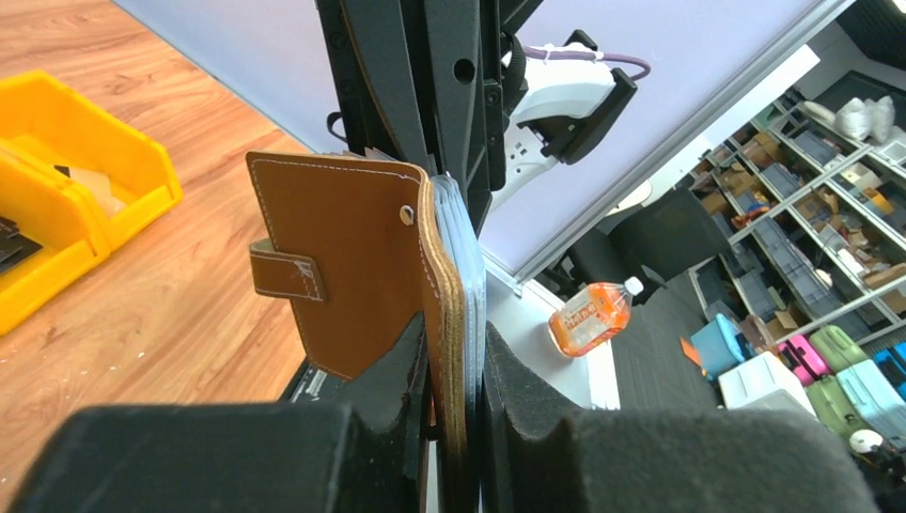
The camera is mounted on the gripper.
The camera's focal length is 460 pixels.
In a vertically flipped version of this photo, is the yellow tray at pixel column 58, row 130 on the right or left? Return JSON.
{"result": "left"}
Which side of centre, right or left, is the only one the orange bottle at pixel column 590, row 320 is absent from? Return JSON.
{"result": "left"}
